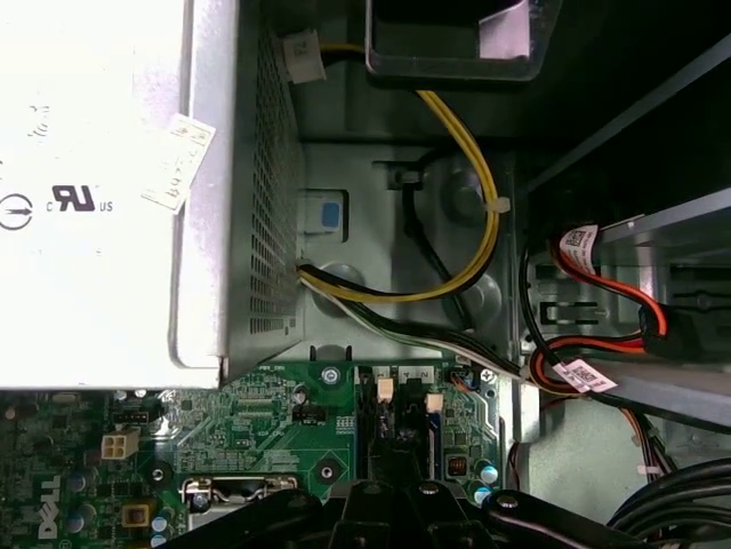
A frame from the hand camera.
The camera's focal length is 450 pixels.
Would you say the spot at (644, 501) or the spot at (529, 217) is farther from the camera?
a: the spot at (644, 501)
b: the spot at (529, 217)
b
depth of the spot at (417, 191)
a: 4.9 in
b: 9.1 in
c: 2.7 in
b
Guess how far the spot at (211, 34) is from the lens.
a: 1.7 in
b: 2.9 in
b
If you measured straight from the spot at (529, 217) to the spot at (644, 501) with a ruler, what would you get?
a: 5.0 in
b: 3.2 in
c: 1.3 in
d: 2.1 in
a
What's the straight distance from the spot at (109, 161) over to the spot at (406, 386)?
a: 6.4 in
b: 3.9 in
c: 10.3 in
a
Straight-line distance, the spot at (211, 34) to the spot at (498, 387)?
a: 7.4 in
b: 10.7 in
a
